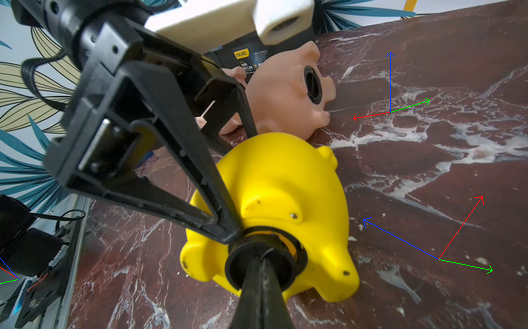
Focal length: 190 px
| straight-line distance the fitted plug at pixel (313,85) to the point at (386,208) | 150 millimeters |
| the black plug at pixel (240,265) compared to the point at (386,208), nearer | the black plug at pixel (240,265) |
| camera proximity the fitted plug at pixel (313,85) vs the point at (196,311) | the point at (196,311) |
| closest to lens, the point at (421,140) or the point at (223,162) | the point at (223,162) |
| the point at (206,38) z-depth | 115 millimeters |
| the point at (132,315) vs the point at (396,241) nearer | the point at (396,241) |
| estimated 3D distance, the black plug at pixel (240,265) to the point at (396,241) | 128 millimeters |
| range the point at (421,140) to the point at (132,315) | 358 millimeters |
